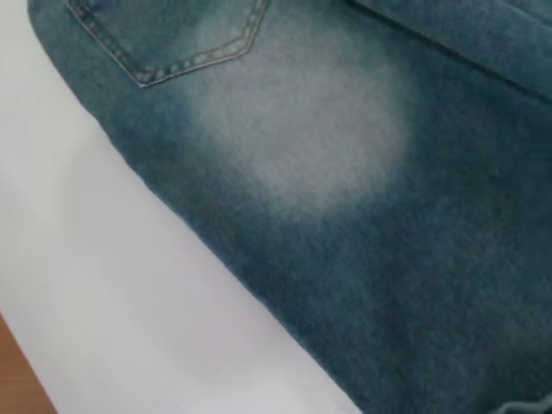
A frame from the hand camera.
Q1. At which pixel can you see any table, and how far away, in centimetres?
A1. (104, 285), 24.1 cm

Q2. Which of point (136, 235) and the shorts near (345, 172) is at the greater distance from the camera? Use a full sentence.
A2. Between point (136, 235) and the shorts near (345, 172), the one lying at greater depth is point (136, 235).

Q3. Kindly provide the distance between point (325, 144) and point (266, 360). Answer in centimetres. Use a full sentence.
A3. Point (266, 360) lies at a distance from point (325, 144) of about 8.9 cm.

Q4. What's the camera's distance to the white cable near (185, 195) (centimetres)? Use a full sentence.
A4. I don't see the white cable anywhere in the frame.

